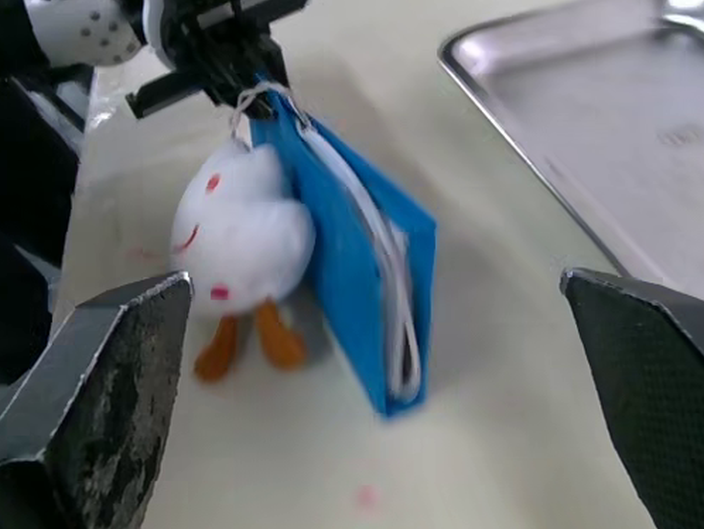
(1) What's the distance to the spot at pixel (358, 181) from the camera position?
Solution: 7.7 inches
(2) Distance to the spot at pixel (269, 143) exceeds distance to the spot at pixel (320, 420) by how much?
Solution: 1.3 inches
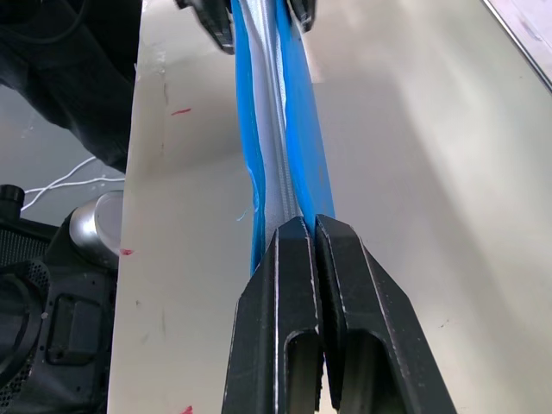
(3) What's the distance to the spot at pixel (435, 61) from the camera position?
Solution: 8.0 inches
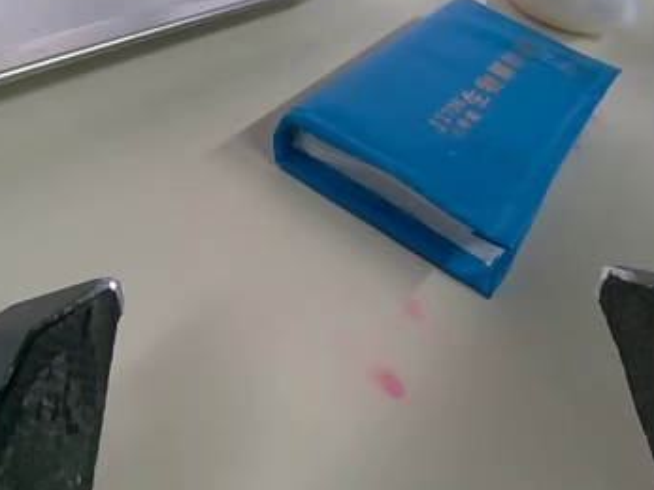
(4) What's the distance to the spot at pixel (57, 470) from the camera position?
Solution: 3.0 inches
